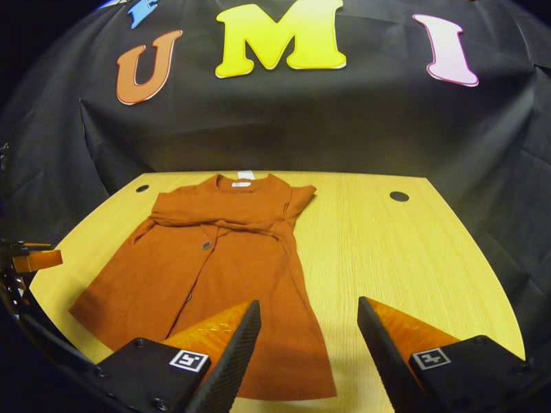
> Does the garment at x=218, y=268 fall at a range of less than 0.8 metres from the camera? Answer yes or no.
yes
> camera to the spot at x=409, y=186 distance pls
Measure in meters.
approx. 0.592 metres
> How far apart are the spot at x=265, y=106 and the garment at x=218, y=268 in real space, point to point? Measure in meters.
approx. 0.477 metres
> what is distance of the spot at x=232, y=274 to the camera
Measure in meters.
approx. 0.353 metres
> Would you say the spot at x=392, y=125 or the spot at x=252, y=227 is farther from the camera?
the spot at x=392, y=125
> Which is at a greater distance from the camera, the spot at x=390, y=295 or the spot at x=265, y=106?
the spot at x=265, y=106
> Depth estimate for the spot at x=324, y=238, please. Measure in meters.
approx. 0.425 metres
